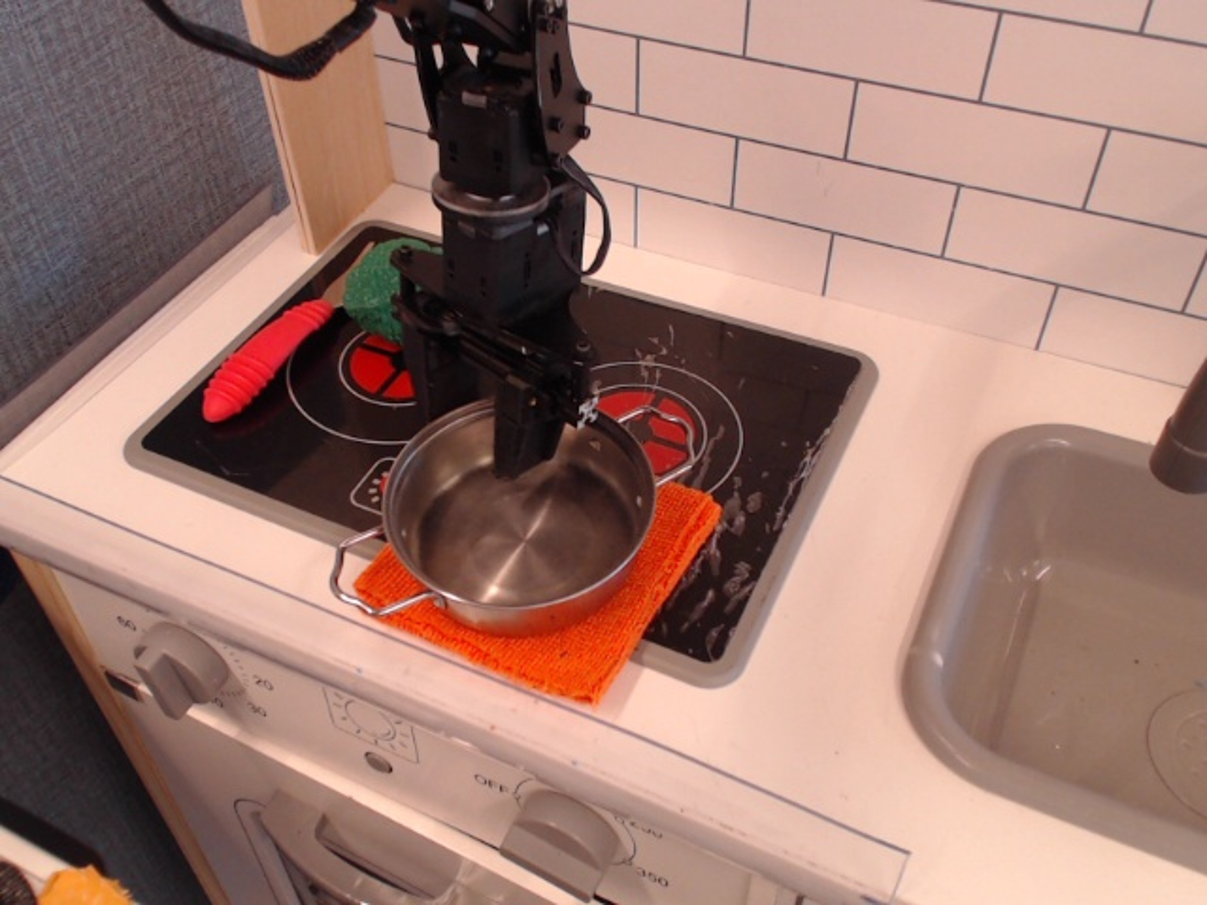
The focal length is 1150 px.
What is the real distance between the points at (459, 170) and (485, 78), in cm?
3.0
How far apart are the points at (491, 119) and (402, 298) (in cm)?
10.5
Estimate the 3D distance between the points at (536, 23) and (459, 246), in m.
0.084
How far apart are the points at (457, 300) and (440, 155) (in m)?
0.054
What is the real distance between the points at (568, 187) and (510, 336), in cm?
5.5
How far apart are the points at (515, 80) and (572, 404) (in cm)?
10.8
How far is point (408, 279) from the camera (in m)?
0.438
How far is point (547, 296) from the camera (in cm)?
41.3
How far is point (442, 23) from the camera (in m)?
0.325
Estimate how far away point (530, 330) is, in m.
0.397
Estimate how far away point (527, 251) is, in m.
0.393
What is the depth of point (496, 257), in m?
0.384
